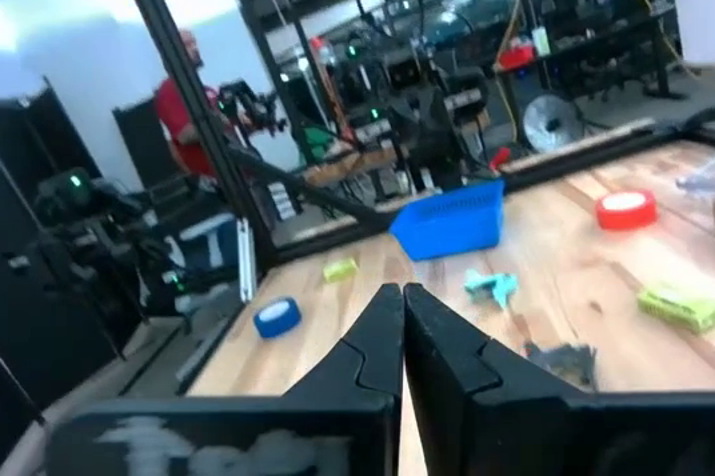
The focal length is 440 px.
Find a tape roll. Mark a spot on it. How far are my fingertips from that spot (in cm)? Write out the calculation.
Where the fingertips would meet: pixel (410, 308), depth ≈ 10.9 cm
Tape roll: pixel (278, 316), depth ≈ 55.1 cm
Ahead = object depth - fingertip depth = 55.1 - 10.9 = 44.2 cm
Right of the fingertips ≈ -12.5 cm
Down from the fingertips ≈ 8.6 cm
Total distance = √(ahead² + right² + down²) = √(44.2² + (-12.5)² + 8.6²) = 46.7 cm
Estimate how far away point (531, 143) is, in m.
3.21
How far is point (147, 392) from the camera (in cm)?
235.9
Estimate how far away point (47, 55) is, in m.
3.35
